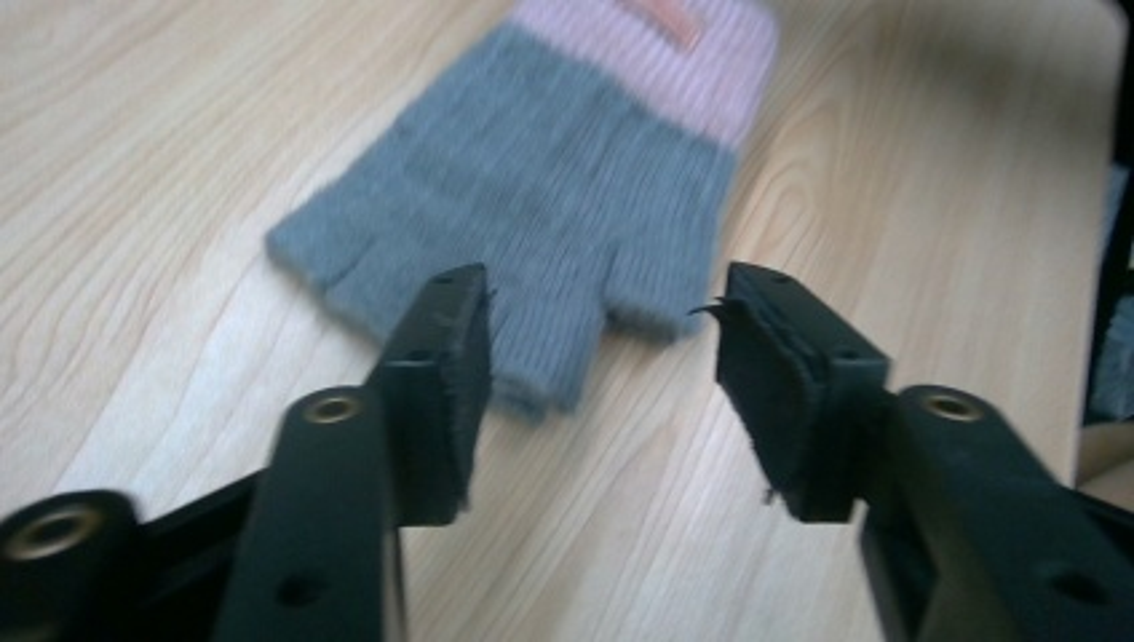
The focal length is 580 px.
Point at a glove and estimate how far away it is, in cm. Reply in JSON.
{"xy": [544, 172], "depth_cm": 17.9}
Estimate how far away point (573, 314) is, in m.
0.17
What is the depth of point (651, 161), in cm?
17.9
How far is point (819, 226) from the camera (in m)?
0.21
